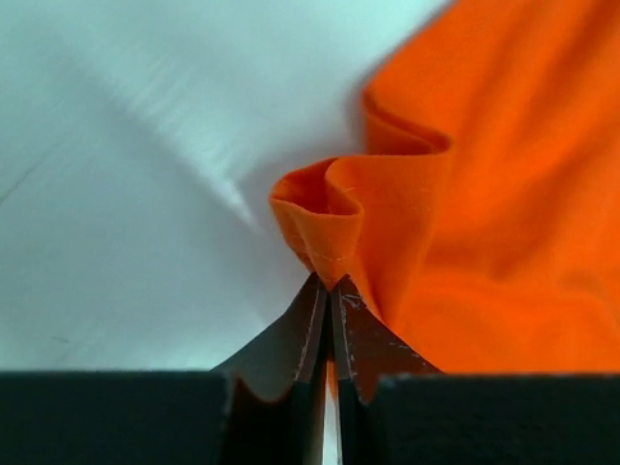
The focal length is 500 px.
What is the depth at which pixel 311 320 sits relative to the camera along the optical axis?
103 millimetres

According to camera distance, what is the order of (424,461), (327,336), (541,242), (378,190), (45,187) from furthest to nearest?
(541,242)
(378,190)
(45,187)
(327,336)
(424,461)

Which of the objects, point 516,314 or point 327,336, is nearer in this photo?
point 327,336

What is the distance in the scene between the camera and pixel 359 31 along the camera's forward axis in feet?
0.555

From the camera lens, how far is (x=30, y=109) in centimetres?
14.3

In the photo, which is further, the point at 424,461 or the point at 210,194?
the point at 210,194

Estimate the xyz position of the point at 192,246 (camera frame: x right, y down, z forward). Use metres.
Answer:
(-0.038, 0.005, 0.164)

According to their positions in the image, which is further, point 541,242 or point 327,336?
point 541,242

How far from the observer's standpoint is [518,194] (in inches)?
7.61

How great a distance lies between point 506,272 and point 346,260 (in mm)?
76

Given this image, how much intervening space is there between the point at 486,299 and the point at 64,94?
161mm

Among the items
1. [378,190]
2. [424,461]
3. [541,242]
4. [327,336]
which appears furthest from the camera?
[541,242]

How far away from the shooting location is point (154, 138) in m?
0.155

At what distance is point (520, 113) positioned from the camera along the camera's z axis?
7.37 inches

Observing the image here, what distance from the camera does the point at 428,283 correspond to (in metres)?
0.186

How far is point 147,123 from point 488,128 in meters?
0.119

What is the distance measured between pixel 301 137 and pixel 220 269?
0.169 ft

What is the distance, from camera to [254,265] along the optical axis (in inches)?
6.76

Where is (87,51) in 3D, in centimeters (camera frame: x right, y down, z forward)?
(-6.4, -5.2, 14.6)

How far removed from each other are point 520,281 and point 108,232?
0.492ft

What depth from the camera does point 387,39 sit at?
17.3 centimetres

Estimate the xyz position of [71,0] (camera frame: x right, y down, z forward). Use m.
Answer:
(-0.067, -0.065, 0.142)

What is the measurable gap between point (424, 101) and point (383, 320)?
0.261ft
